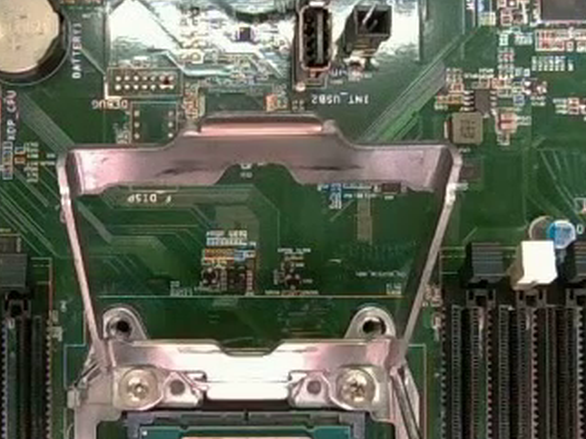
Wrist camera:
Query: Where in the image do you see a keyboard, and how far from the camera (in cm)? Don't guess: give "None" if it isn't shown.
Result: None
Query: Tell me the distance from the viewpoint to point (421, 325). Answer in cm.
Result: approximately 16.3 centimetres
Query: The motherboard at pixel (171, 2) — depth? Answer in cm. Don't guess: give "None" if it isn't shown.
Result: approximately 16.2 centimetres
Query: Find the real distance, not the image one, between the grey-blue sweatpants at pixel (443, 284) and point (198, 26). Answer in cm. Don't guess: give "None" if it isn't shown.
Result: None
